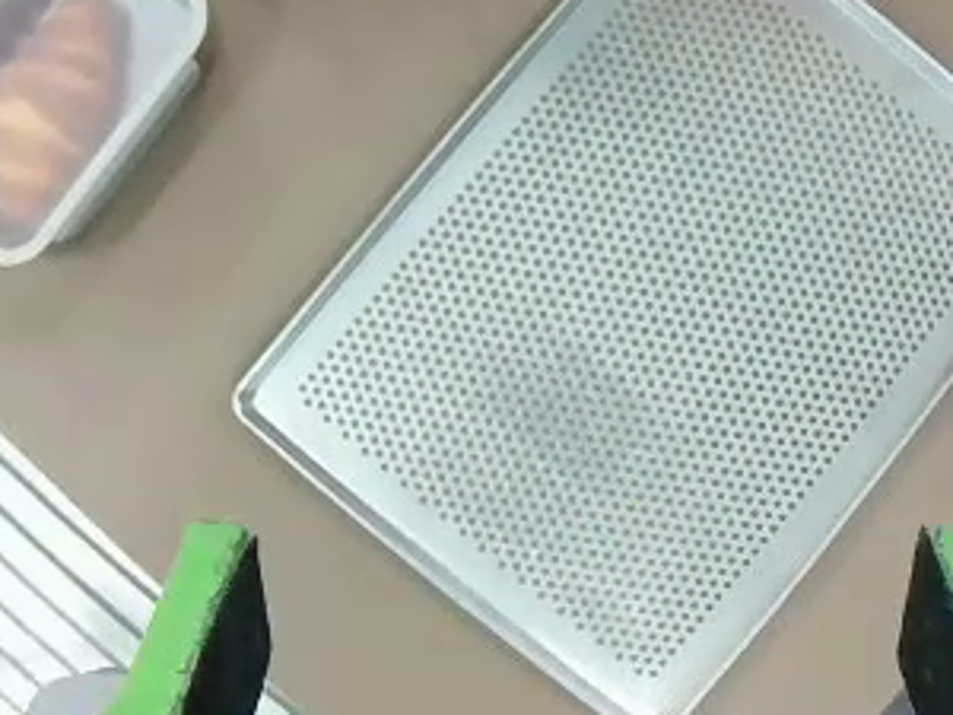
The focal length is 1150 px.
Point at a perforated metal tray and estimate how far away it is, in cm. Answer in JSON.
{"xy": [621, 360], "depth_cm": 62.9}
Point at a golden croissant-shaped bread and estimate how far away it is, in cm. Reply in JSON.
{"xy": [55, 96], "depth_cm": 59.0}
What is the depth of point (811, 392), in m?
0.63
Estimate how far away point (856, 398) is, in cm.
63.1
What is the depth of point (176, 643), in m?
0.11
